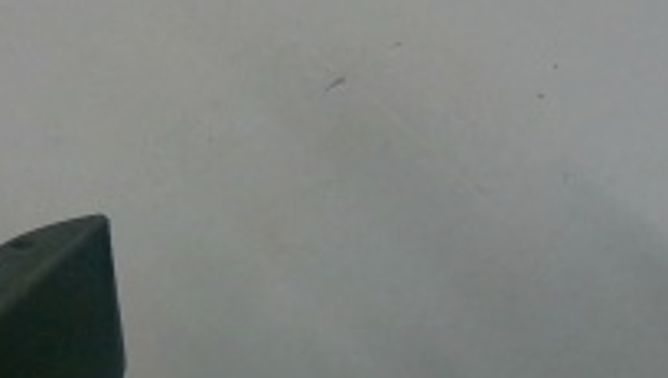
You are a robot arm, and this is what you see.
**Where along the depth axis is the point at (441, 57), counting from the camera?
(A) 37.0 cm
(B) 17.3 cm**
B

**How far is the point at (34, 148) located from the point at (236, 223)?
(A) 10.4 cm
(B) 47.7 cm
(C) 4.8 cm
(D) 22.2 cm**
C

**Does the point at (291, 200) lie beyond 20 cm of the camera?
(A) No
(B) Yes**
A

**Let me know the depth of the point at (236, 223).
(A) 9.9 cm
(B) 15.3 cm
(C) 6.4 cm
(D) 4.1 cm**
B

**I want to know how far the point at (301, 180) is from the point at (180, 249).
(A) 2.9 cm
(B) 1.4 cm
(C) 12.8 cm
(D) 6.1 cm**
A

